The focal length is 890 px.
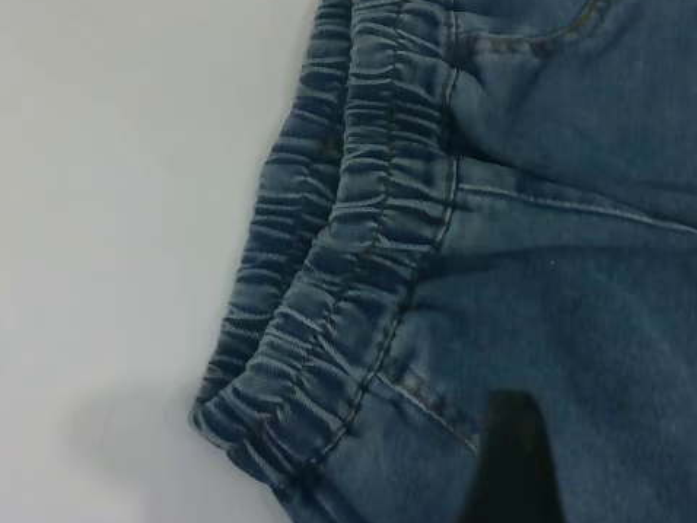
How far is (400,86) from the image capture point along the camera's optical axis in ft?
1.123

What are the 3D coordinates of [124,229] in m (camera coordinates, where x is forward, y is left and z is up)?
(0.342, 0.083, 0.012)

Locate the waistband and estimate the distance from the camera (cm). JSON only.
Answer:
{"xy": [366, 233], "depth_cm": 32.5}

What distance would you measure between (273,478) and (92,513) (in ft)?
0.208

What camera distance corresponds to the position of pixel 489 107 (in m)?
0.347

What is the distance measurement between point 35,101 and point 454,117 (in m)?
0.159

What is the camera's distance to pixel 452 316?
1.085ft

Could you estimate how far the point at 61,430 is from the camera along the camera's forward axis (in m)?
0.323

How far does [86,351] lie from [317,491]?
0.097 metres

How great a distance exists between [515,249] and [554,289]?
22 millimetres

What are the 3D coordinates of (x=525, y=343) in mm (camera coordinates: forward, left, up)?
(334, -67, -31)

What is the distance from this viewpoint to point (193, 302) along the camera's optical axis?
1.106ft

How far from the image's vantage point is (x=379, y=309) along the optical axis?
0.327m

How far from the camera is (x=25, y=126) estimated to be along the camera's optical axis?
1.141 ft

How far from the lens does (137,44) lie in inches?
14.18
